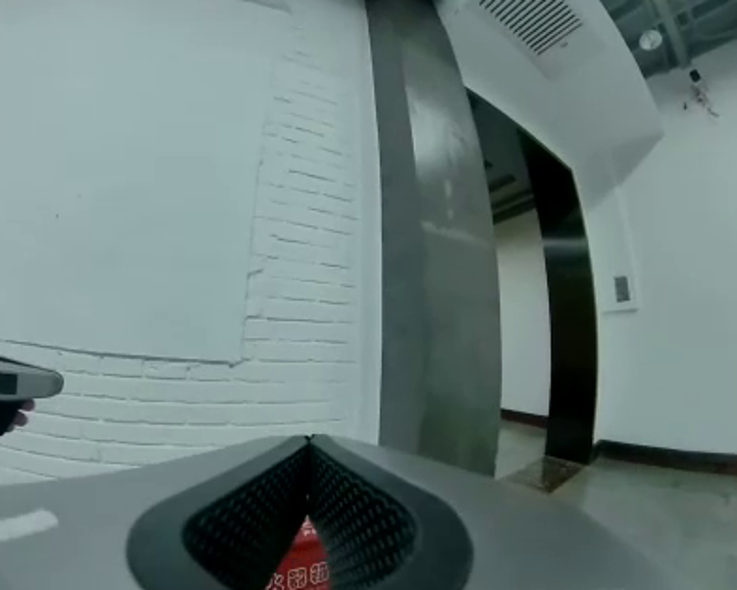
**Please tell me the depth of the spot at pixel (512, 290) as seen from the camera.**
about 3389mm

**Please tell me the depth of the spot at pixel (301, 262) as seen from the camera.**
about 874mm

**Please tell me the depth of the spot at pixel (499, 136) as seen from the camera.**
about 2090mm

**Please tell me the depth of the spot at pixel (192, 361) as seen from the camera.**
about 664mm

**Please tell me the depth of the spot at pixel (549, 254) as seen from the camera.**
about 2699mm

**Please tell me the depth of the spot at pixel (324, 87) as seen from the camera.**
about 1024mm

